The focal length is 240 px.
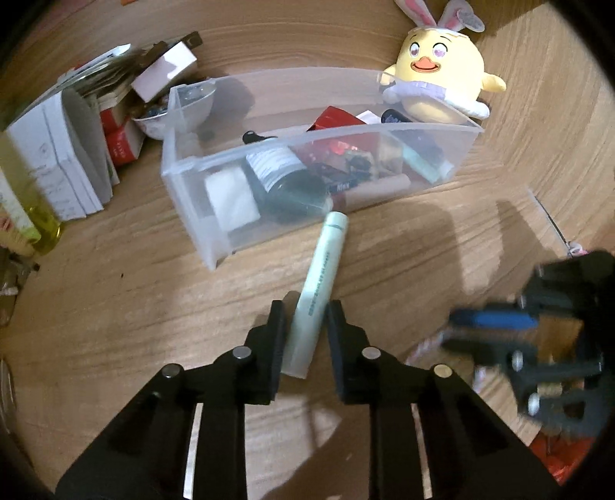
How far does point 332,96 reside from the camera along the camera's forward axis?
24.0 centimetres

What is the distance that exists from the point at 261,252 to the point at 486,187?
0.900 feet

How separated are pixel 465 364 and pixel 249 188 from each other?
0.163 meters

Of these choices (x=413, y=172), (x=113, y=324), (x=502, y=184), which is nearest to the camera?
(x=113, y=324)

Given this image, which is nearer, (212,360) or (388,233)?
(212,360)

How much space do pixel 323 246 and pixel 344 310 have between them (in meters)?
0.040

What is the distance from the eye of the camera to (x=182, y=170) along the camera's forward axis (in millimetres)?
82

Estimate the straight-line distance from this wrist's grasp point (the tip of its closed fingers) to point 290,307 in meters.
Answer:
0.010

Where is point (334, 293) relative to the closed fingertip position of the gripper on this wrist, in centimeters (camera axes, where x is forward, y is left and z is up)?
(0.8, -1.6, 0.8)

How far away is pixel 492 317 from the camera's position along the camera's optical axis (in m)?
0.100

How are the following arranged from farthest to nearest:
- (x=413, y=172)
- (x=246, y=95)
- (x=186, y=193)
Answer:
1. (x=246, y=95)
2. (x=413, y=172)
3. (x=186, y=193)

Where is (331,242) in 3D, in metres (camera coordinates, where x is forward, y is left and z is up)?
(0.142, -0.015, 0.004)

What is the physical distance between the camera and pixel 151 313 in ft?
0.396

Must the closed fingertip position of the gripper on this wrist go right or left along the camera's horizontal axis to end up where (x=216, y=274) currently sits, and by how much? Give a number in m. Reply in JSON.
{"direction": "left", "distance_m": 0.057}

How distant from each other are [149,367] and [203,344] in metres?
0.040

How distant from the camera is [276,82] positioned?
198 mm

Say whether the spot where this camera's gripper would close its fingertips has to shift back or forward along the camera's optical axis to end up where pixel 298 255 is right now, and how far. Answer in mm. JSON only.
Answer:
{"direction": "forward", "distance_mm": 22}

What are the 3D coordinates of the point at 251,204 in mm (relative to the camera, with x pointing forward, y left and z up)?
(119, 29, 23)

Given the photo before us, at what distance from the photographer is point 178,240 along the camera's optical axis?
15.3cm

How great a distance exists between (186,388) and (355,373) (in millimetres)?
58

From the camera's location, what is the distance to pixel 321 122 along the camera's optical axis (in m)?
0.206

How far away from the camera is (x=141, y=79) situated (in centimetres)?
15.1

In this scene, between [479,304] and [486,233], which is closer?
[479,304]

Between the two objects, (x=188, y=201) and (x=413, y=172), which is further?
(x=413, y=172)

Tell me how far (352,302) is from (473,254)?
0.118m

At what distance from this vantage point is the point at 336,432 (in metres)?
0.092

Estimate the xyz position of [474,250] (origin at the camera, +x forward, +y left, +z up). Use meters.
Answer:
(0.164, -0.141, -0.002)
